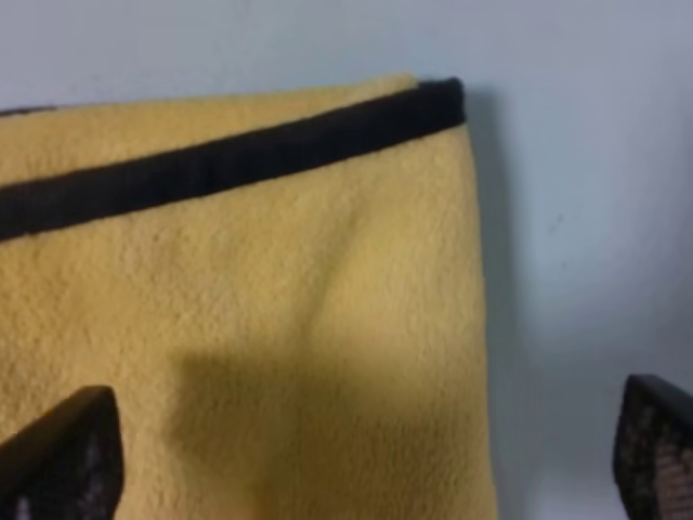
**Is the spot at pixel (319, 211) in excess of 6 cm from the lens? (yes/no)**
yes

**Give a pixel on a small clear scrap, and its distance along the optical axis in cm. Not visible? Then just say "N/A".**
N/A

